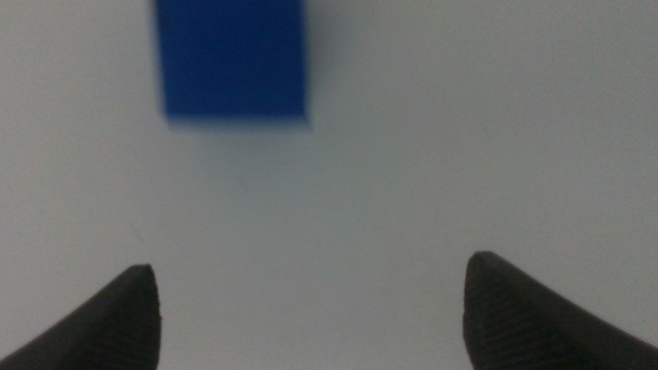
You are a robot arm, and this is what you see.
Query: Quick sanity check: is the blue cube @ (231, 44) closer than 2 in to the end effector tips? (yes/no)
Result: No.
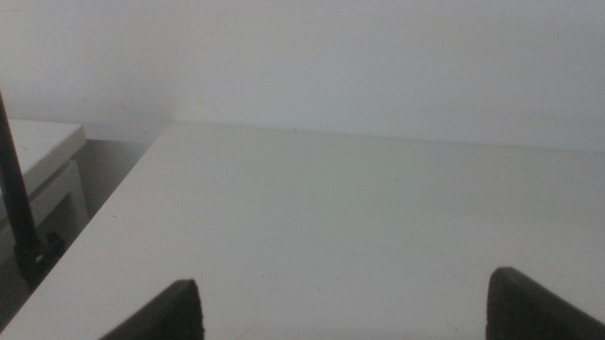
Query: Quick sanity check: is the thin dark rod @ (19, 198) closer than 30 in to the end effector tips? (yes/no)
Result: Yes.
